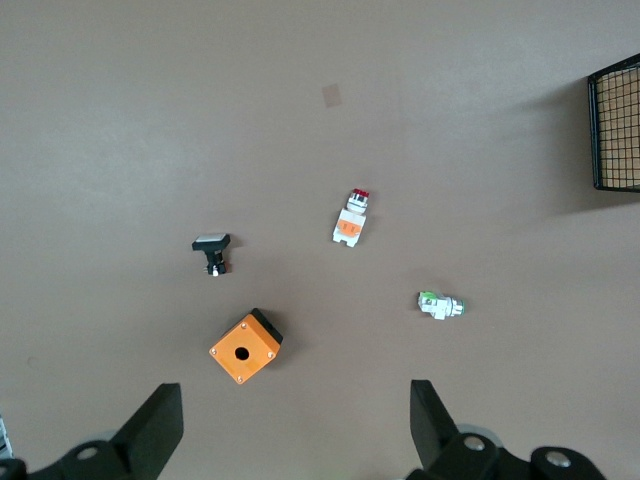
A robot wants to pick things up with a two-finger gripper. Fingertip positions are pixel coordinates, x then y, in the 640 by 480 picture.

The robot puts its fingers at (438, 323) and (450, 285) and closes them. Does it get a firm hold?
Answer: Yes

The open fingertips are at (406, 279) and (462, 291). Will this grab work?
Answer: No

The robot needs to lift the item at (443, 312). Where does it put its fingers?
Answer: [[432, 324], [444, 281]]

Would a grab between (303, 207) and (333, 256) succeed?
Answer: No

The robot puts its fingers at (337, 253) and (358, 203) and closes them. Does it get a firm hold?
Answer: No

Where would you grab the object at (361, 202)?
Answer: [[334, 209], [370, 222]]

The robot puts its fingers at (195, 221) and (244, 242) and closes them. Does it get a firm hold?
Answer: No

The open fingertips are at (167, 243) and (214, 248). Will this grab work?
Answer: No

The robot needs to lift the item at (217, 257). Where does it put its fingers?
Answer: [[191, 250], [239, 243]]

